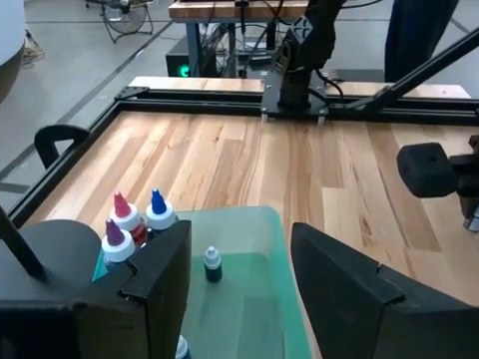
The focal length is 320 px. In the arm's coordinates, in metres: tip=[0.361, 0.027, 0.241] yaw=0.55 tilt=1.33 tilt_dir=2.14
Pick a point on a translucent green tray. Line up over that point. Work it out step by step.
Translucent green tray: at (242, 323)
Where the gripper would land: below the picture
Offset right in the picture ≈ 0.002 m
Offset up in the picture ≈ 0.111 m
Picture right, in the arm's axes = (cos(yaw), sin(yaw)) = (cos(0.55), sin(0.55)) = (0.853, 0.523)
Picture up, in the arm's axes = (-sin(yaw), cos(yaw)) = (-0.523, 0.853)
Move = offset right * picture right + offset up * picture up = 0.002 * (0.853, 0.523) + 0.111 * (-0.523, 0.853) = (-0.056, 0.096) m
Goal = tip + move = (0.361, 0.027) + (-0.056, 0.096) = (0.305, 0.123) m
Length of the move = sqrt((-0.056)^2 + 0.096^2) = 0.111 m
Lined up before the move (within 0.02 m)? 0.111 >= 0.02, so no
